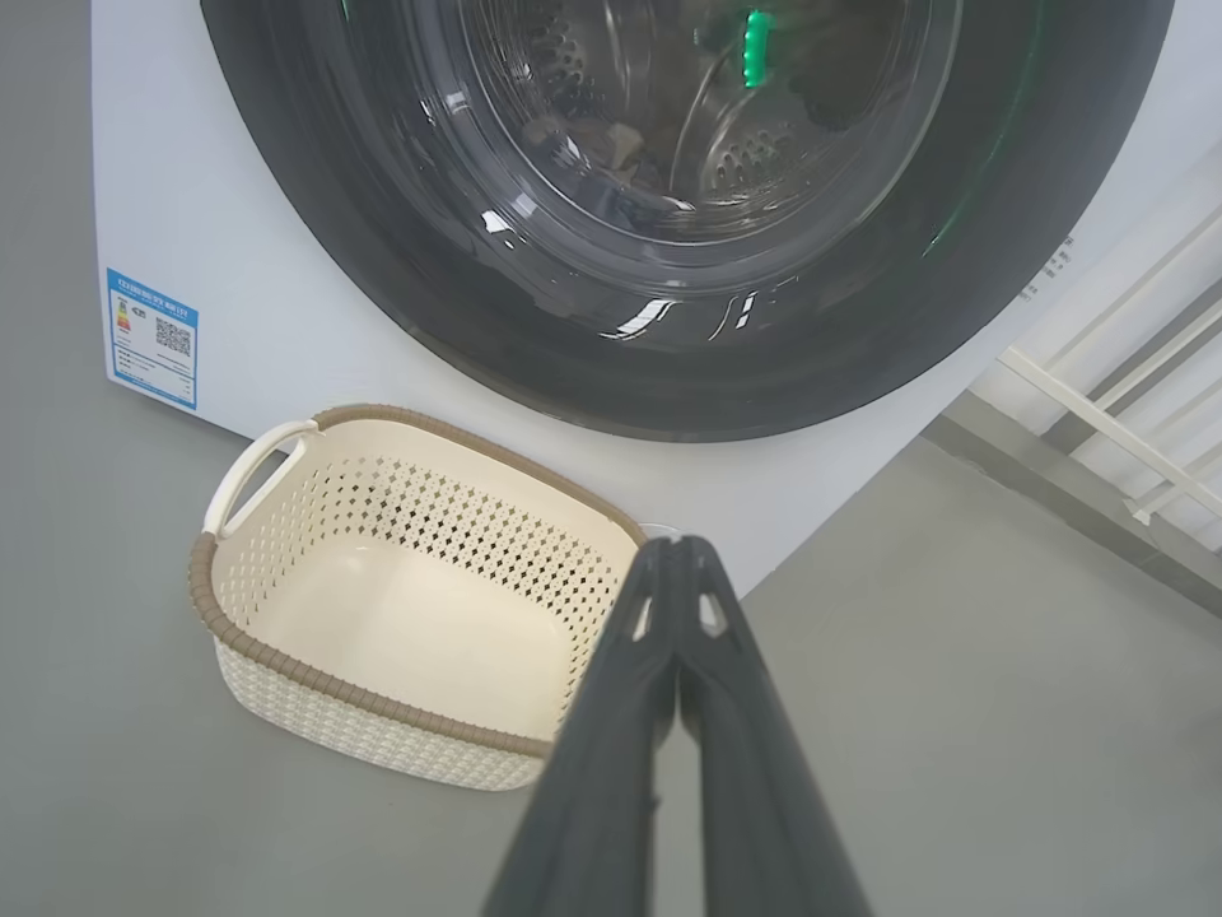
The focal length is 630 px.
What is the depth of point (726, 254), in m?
0.406
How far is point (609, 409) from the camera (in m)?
0.427
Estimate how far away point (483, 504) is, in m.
0.528
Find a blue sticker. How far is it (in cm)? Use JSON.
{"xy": [148, 316], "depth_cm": 45.1}
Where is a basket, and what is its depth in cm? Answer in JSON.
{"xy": [407, 575], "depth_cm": 54.3}
